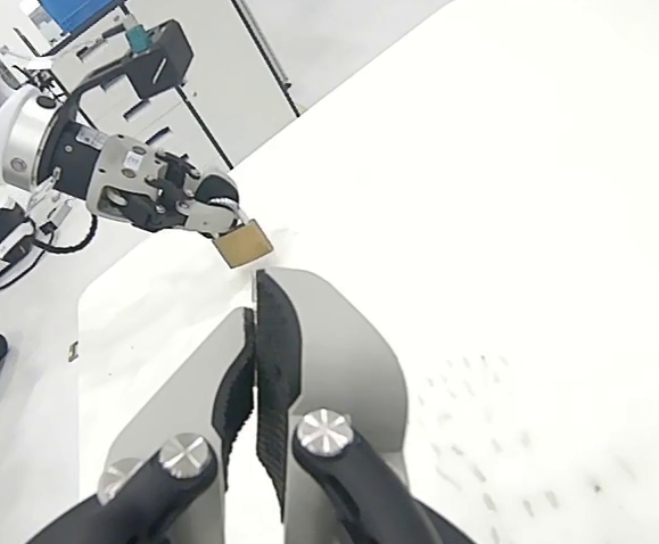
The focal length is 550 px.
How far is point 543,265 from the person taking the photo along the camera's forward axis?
1.071ft

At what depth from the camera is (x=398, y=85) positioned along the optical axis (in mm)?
590

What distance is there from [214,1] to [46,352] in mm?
1601

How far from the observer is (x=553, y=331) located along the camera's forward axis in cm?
29.1

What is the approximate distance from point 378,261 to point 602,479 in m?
0.209

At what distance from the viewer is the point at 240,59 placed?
2101mm

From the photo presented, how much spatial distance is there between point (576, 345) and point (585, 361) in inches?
0.42

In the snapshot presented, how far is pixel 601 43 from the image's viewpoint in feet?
1.504

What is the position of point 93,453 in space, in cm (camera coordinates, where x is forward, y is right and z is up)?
(40.9, -18.3, -14.4)

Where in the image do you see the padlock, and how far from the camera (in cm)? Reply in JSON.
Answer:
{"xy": [241, 245], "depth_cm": 47.7}

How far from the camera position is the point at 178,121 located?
2114 mm

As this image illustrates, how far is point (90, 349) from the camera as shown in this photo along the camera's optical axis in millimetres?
537

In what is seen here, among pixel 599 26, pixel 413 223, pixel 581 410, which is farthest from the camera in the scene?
pixel 599 26

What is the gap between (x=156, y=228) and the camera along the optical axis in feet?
1.394

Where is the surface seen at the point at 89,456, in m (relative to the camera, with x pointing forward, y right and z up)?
(0.411, -0.188, -0.147)

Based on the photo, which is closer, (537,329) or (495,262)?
(537,329)

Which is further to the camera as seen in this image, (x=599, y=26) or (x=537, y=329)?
(x=599, y=26)

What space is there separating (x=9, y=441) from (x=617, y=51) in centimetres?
218.7
